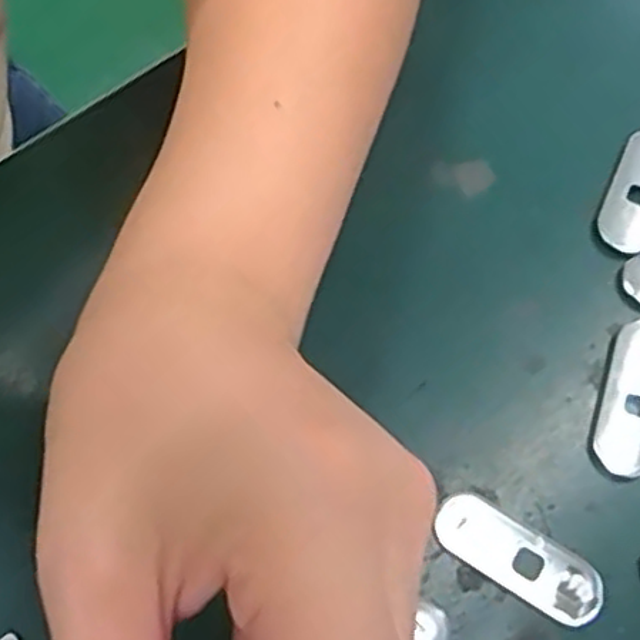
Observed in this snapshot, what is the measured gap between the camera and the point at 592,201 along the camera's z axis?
28.8 centimetres

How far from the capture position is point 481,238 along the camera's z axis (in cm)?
28.3

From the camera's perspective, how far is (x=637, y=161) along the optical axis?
11.52 inches

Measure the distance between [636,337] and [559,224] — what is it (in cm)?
4.5

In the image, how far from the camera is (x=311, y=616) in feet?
0.370

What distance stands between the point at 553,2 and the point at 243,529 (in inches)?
10.79

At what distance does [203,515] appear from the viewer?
12.5cm

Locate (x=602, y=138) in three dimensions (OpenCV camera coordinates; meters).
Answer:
(0.099, -0.064, 0.299)

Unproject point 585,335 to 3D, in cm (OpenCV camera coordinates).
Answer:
(8.5, 0.5, 27.2)

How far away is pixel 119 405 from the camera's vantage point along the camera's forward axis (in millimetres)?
146

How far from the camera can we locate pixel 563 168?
29.2cm

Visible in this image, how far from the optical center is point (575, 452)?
25.7 cm

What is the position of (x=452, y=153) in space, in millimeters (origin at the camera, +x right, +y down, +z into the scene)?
(46, -58, 293)

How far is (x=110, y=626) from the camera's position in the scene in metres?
0.133
